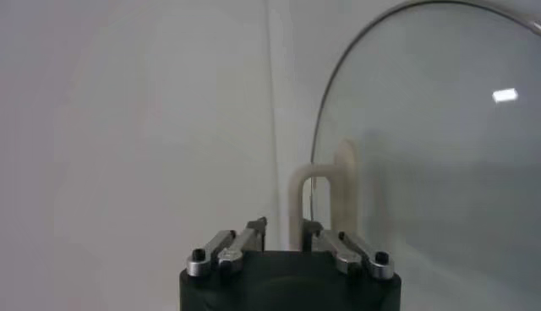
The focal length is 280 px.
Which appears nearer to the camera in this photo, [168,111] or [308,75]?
[308,75]

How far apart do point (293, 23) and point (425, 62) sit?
26.2 cm

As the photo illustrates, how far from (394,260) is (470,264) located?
0.072 m

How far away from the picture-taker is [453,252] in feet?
0.539

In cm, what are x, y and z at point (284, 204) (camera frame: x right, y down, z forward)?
(2.4, 9.0, 52.8)

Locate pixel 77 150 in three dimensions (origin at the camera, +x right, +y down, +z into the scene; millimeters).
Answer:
(-347, -11, 491)

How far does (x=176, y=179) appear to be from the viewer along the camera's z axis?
0.526 metres

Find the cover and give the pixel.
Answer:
[440,151]

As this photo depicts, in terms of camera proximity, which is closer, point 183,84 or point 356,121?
point 356,121

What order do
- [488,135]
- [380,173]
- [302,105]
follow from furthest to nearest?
[302,105], [380,173], [488,135]

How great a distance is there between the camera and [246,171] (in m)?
0.551

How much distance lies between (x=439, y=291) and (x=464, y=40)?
0.152 m

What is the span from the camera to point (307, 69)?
1.167 feet

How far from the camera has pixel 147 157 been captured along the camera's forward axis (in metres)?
0.514

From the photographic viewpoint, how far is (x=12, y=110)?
46.9 cm

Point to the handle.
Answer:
(325, 199)

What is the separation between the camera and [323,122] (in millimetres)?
323

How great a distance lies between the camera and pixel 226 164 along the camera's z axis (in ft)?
1.780

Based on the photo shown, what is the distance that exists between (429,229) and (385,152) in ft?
0.212
